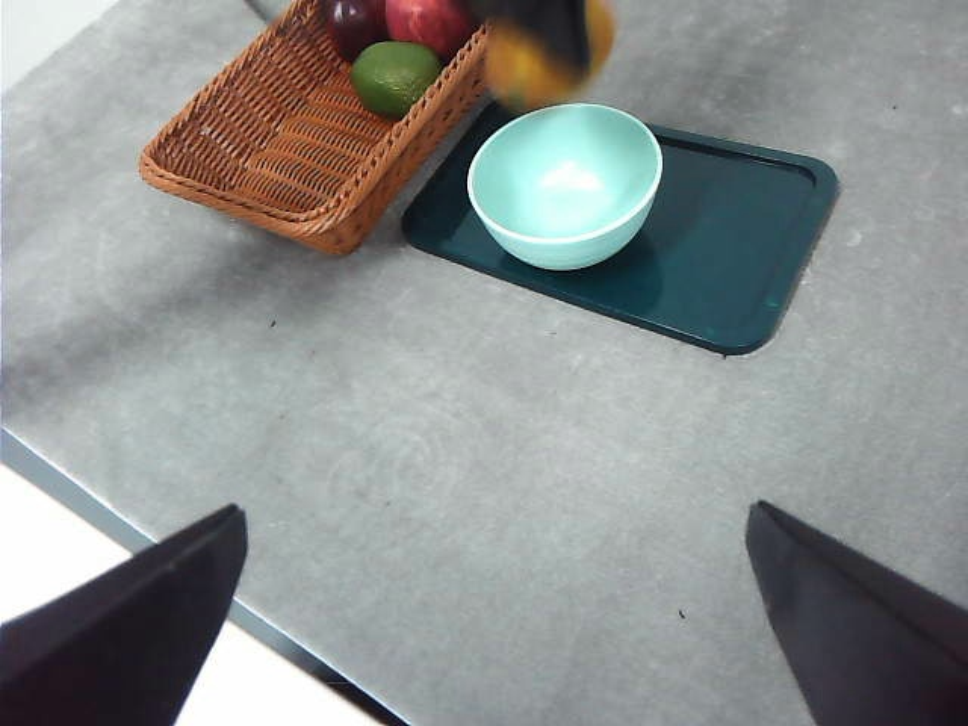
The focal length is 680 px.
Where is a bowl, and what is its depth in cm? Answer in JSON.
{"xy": [563, 182], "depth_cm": 47.1}
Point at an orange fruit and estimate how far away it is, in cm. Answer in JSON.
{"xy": [533, 62], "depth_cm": 31.4}
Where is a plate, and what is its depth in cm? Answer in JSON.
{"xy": [726, 257], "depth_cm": 43.1}
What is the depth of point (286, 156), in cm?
55.1
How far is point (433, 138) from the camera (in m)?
0.521
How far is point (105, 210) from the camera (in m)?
0.572
